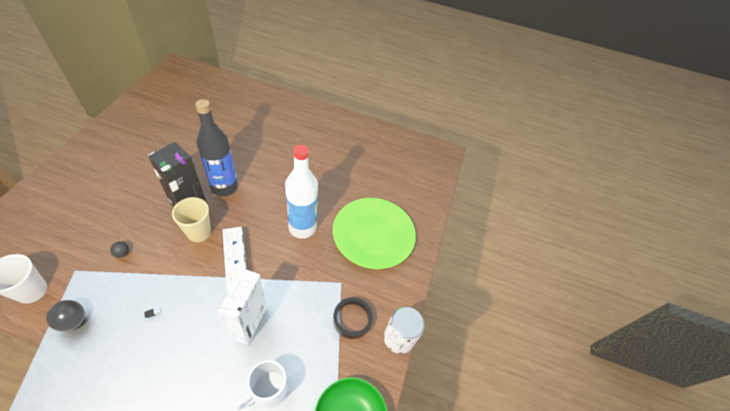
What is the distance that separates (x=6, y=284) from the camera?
2.883ft

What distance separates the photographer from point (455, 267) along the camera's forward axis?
1783 mm

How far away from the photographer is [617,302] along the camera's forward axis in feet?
5.806

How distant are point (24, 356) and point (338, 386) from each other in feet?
4.082

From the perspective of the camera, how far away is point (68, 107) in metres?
2.080

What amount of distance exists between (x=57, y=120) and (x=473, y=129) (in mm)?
2224

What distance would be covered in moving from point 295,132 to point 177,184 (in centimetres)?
45.2

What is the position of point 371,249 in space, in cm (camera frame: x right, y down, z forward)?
(1.9, 12.0, 107.8)

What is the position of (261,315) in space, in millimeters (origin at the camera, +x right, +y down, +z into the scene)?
(-241, 258, 931)

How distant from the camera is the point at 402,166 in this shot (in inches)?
50.25

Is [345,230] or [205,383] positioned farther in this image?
[345,230]

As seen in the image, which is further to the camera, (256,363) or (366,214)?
(366,214)

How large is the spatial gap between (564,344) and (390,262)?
103.3cm

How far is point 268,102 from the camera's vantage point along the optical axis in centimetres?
138.2

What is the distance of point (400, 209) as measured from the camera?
114.8 cm

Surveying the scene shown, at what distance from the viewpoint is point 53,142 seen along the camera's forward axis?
193.4 cm

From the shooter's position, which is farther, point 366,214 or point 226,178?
point 366,214
